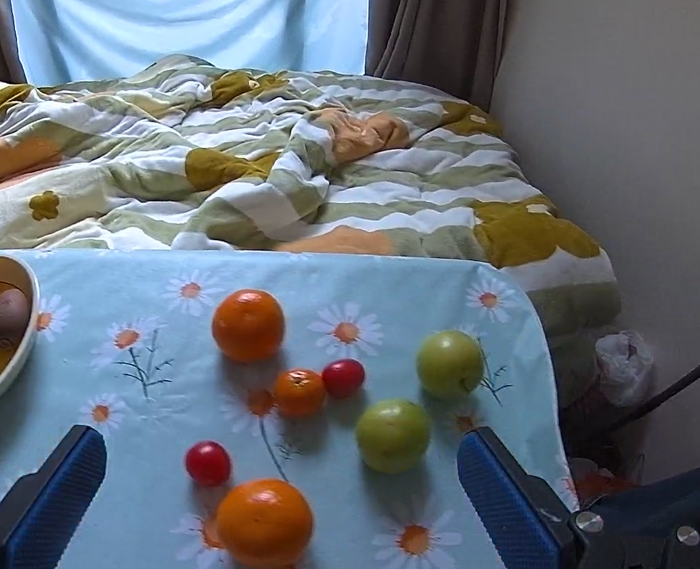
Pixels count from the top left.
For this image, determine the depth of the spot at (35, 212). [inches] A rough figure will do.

25in

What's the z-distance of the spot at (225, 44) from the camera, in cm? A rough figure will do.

129cm

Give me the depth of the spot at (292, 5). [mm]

1244mm

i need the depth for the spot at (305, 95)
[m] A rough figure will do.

1.06m

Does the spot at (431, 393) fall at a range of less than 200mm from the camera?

No

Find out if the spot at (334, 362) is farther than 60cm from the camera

No

